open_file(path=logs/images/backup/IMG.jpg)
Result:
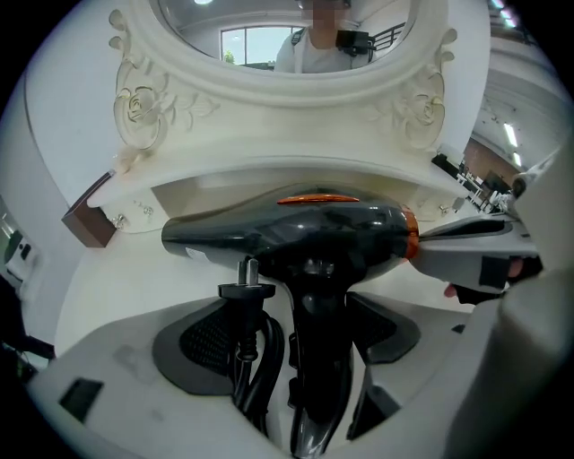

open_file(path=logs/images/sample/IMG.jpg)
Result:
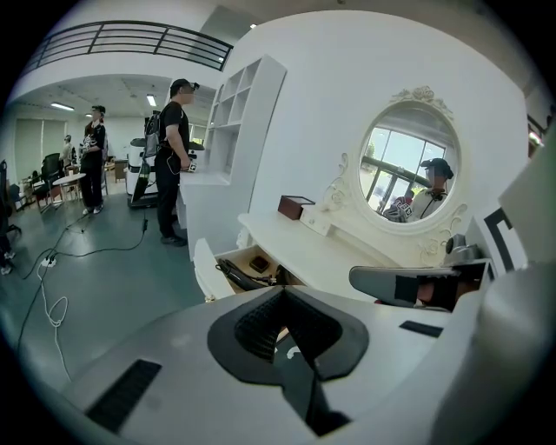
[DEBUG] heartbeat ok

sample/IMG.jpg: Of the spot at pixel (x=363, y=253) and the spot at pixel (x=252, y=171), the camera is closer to the spot at pixel (x=363, y=253).
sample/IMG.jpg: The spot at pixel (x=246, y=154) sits 977 mm from the camera.
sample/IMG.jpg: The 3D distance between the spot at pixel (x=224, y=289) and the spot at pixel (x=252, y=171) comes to 1026 mm.
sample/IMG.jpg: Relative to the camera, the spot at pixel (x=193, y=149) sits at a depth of 1691 mm.
